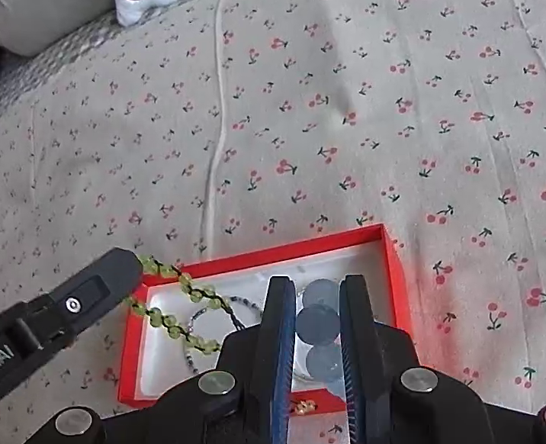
Depth comparison of the point at x=54, y=371 and the point at x=375, y=349: the farther is the point at x=54, y=371.
Depth comparison of the point at x=545, y=358 and the point at x=481, y=49: the farther is the point at x=481, y=49.
Depth comparison of the point at x=37, y=422 and the point at x=503, y=361: the farther is the point at x=37, y=422.
From the lens, the point at x=36, y=2 is about 72.6 centimetres away.
